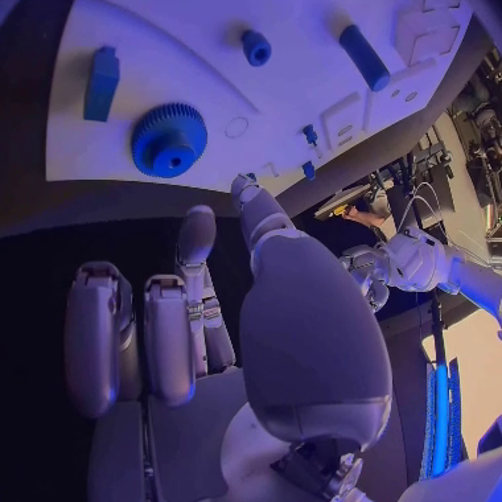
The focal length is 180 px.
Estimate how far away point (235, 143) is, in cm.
16.7
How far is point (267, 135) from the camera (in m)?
0.173
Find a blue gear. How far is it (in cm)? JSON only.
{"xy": [167, 142], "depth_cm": 10.3}
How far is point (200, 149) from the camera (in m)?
0.129
